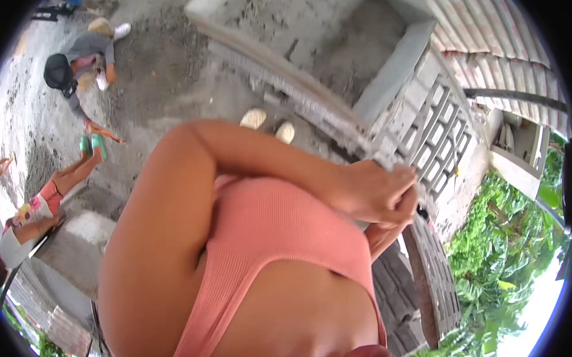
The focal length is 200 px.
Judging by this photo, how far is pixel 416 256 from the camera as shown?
0.359m

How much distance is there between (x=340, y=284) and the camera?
0.188 metres

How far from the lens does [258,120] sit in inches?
46.89

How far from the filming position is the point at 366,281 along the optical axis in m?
0.231

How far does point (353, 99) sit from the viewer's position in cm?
47.0

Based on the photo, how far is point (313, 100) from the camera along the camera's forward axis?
17.83 inches

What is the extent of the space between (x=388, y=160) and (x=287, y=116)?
0.837 metres

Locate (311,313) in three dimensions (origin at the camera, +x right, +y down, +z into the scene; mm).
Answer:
(23, 117, 141)

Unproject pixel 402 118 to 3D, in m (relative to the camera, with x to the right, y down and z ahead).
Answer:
(0.374, -0.196, 0.525)

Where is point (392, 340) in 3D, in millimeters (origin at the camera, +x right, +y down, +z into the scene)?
(664, 965, 741)

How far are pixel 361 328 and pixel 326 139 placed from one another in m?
1.292

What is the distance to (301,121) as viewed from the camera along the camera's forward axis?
4.274 feet

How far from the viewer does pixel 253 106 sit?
1171 mm

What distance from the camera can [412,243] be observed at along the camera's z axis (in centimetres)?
38.1
